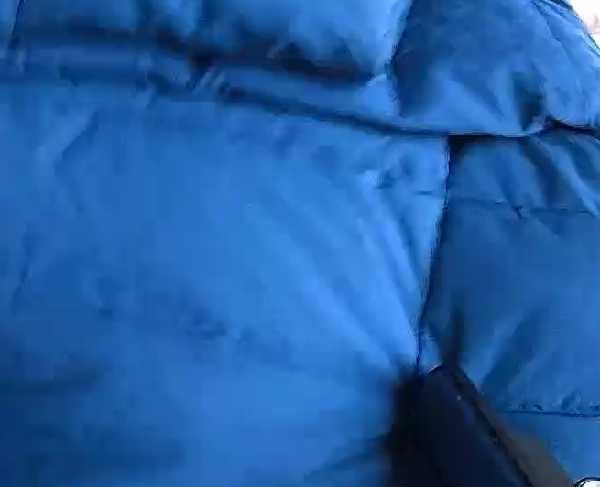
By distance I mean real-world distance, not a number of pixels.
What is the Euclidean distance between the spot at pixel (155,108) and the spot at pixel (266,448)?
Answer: 0.088 m
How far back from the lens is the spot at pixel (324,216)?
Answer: 0.128 m
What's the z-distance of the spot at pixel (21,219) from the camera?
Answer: 0.118 m
